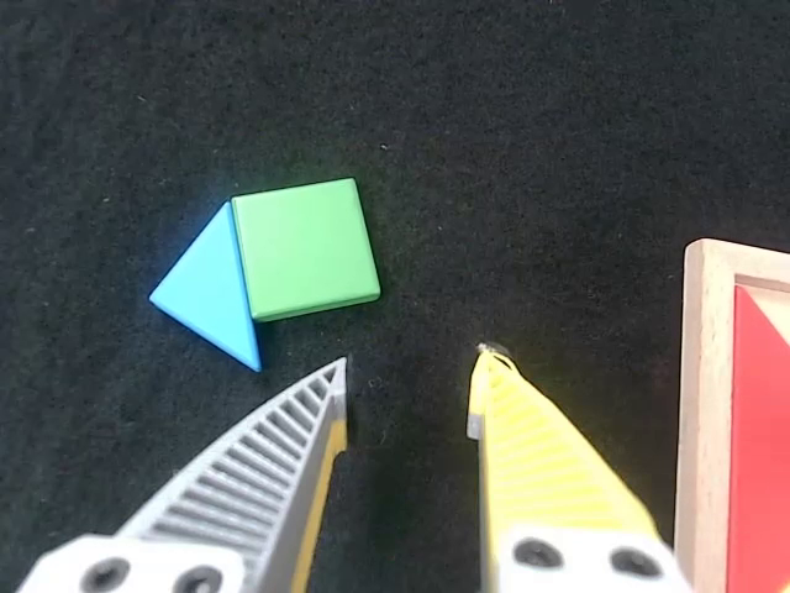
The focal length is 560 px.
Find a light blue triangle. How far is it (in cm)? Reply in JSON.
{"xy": [210, 294], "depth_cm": 14.8}
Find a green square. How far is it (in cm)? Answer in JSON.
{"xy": [304, 247], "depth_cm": 15.3}
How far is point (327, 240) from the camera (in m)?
0.154
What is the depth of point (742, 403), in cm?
15.9
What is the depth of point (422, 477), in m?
0.151
